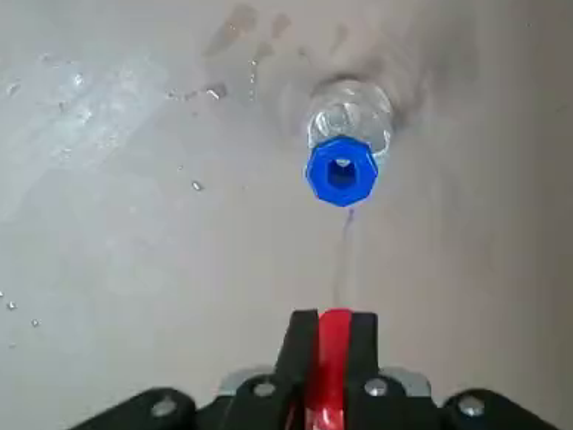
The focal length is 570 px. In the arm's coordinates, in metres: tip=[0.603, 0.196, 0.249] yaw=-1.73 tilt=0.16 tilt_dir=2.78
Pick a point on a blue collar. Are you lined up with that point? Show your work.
Blue collar: pixel (340, 169)
Going straight down, the gripper lands at: (360, 174)
Offset right in the picture: about -0.011 m
Offset up in the picture: about 0.000 m
Picture right, in the arm's axes = (cos(yaw), sin(yaw)) = (cos(-1.73), sin(-1.73)) = (-0.159, -0.987)
Picture up, in the arm's axes = (-sin(yaw), cos(yaw)) = (0.987, -0.159)
Move = offset right * picture right + offset up * picture up = -0.011 * (-0.159, -0.987) + 0.000 * (0.987, -0.159) = (0.002, 0.011) m
Target = tip + move = (0.603, 0.196) + (0.002, 0.011) = (0.605, 0.207) m
Length of the move = sqrt(0.002^2 + 0.011^2) = 0.011 m
Lined up (within 0.02 m)? 0.011 < 0.02, so yes
